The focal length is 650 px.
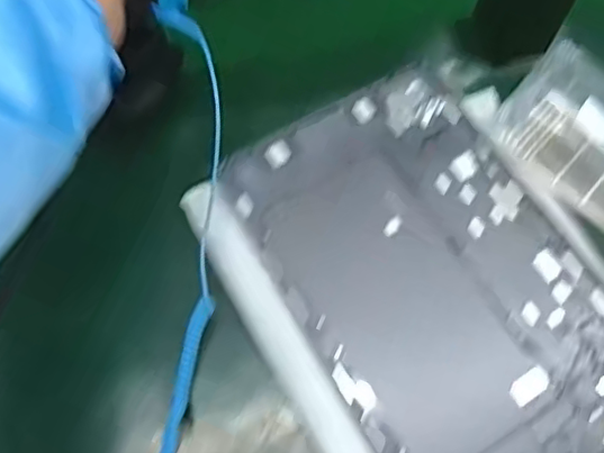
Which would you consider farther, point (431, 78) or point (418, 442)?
point (431, 78)

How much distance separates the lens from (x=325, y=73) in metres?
0.462

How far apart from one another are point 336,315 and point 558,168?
0.183 m

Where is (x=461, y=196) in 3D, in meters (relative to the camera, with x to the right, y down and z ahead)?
(0.102, -0.020, 0.415)

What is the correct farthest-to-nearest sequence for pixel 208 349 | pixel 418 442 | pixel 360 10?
pixel 360 10 > pixel 208 349 > pixel 418 442

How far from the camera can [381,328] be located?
0.384 metres

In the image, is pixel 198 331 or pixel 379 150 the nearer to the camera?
pixel 198 331

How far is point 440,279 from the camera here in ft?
1.306

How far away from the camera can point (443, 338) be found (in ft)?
1.269

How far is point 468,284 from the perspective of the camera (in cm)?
39.8

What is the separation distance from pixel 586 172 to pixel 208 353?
0.272 m

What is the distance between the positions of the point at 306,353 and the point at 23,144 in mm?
193

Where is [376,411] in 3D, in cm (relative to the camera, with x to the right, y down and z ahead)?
(4.0, 9.9, 36.5)

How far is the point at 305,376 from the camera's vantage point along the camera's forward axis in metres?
0.371

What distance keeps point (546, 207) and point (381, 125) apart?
0.116 metres

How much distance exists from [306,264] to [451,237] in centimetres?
9.2

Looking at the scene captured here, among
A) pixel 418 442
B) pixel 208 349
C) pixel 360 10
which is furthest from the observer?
pixel 360 10

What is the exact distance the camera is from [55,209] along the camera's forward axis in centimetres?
38.0

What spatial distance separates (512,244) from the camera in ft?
1.330

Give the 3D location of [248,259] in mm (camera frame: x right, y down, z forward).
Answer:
(-32, 18, 389)

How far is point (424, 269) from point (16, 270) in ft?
0.786

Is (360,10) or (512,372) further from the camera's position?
(360,10)

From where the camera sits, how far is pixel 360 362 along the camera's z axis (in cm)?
37.5
